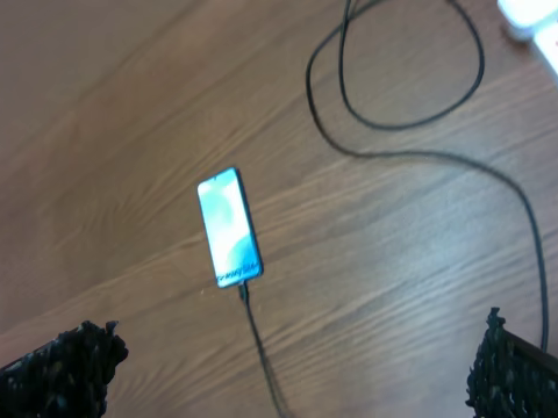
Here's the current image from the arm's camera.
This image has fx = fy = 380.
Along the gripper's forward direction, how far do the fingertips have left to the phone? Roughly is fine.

395 mm

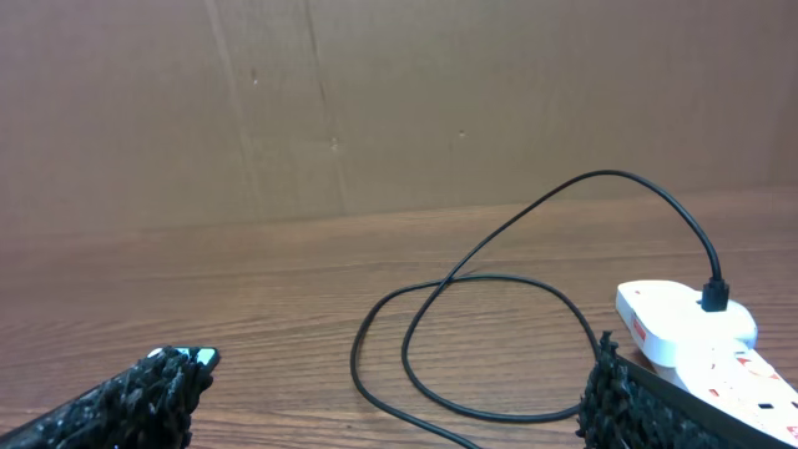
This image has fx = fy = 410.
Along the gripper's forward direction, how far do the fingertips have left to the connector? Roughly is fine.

157 mm

